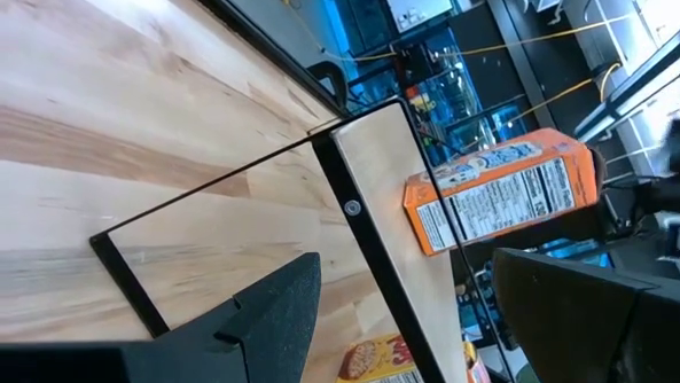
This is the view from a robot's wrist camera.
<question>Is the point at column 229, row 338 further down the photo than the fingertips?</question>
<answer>yes</answer>
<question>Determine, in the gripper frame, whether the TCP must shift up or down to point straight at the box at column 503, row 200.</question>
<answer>down</answer>
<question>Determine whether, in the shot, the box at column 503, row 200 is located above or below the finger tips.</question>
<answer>above</answer>
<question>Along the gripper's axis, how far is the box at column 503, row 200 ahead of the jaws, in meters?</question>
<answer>approx. 0.122 m</answer>
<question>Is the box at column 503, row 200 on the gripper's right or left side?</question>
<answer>right</answer>
